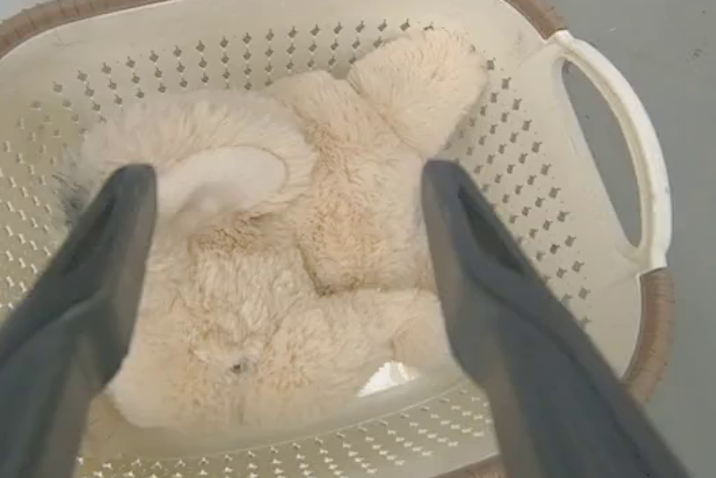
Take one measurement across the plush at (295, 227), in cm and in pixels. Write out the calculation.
Actual size ≈ 14.5 cm
Endpoints: (262, 93), (340, 406)
Size in the image = √((340 - 262)² + (406 - 93)²) = 323 px
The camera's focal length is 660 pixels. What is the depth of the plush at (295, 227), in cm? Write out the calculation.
Depth = focal length × actual size / size in the image = 660 × 14.5 / 323 = 29.6 cm
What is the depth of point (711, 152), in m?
0.477
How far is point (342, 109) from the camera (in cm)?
33.4
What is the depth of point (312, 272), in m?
0.319
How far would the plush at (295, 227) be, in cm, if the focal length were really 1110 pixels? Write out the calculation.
Depth = focal length × actual size / size in the image = 1110 × 14.5 / 323 = 49.8 cm
